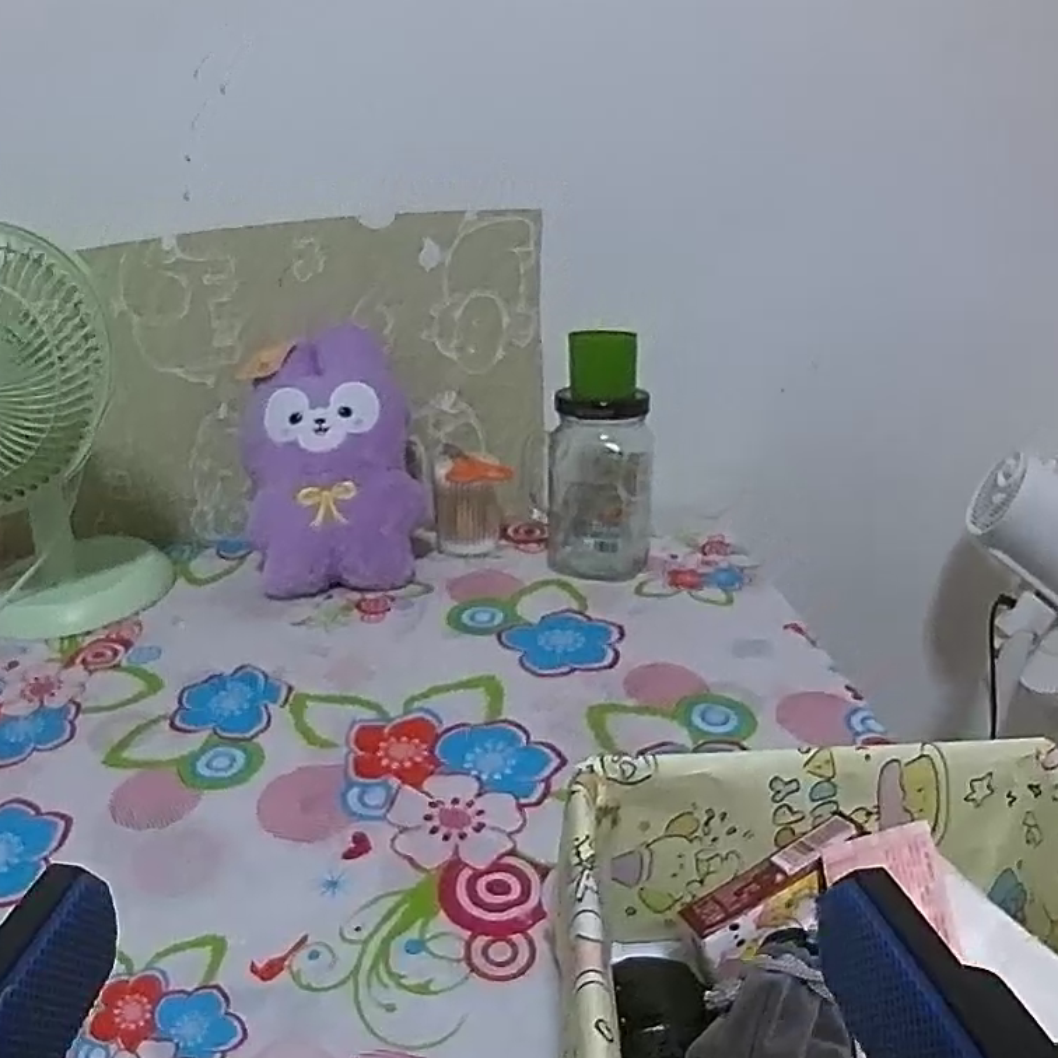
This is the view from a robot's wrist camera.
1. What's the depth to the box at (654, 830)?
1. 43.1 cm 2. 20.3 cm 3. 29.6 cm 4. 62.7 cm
3.
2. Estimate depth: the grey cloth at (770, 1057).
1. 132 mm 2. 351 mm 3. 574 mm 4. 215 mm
4.
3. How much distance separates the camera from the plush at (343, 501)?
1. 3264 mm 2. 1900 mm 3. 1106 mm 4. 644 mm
4.
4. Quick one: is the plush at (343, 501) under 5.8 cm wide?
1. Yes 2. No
2.
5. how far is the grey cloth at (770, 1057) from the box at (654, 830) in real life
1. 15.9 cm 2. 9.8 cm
2.
